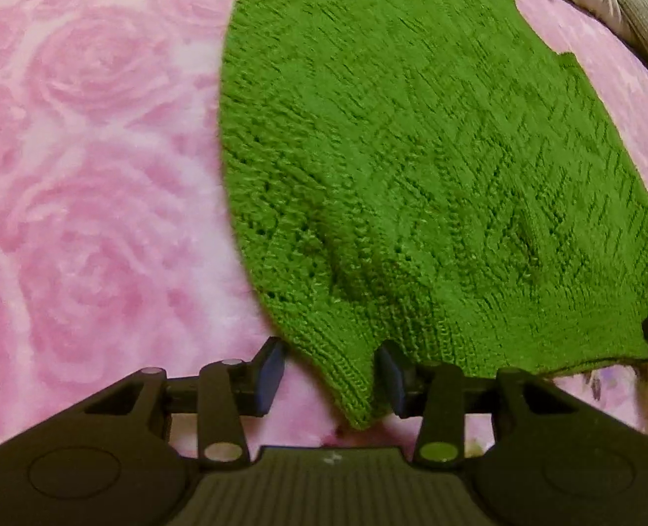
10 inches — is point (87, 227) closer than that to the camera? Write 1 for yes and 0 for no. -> 1
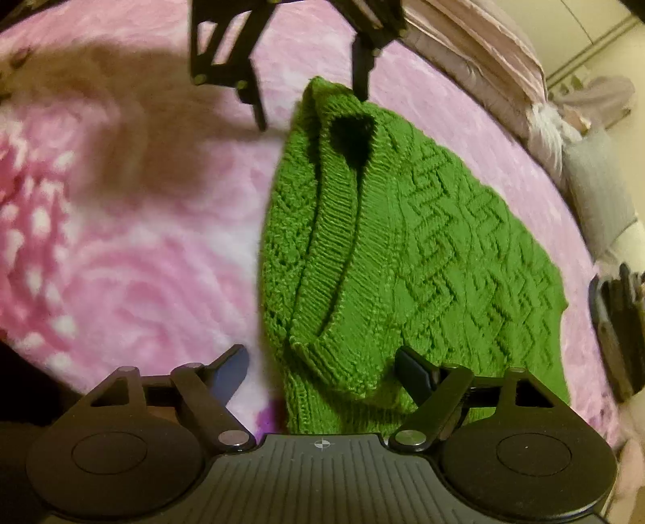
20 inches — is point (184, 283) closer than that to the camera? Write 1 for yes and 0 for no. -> 1
